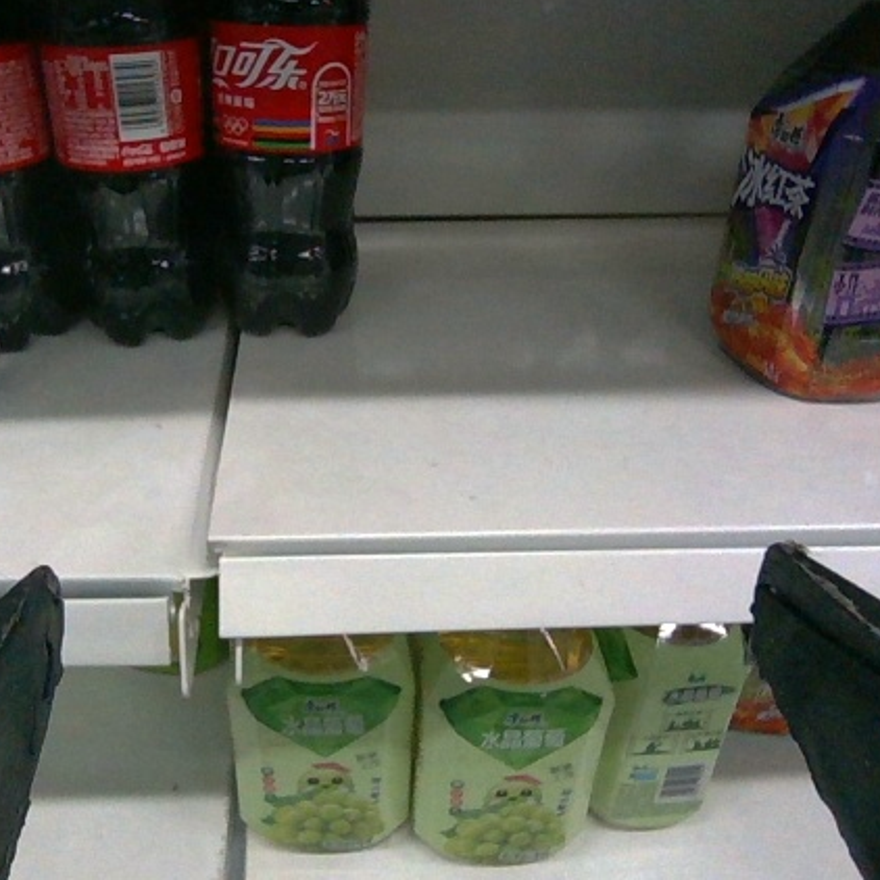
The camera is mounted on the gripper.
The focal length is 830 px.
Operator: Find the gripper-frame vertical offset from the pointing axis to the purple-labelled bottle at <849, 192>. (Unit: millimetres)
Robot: It's 33 millimetres down in the gripper's frame.
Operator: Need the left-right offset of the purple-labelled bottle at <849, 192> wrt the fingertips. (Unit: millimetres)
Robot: Close to 214 millimetres right.
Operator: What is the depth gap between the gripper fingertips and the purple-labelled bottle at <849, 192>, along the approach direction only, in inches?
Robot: 11.1 inches forward.
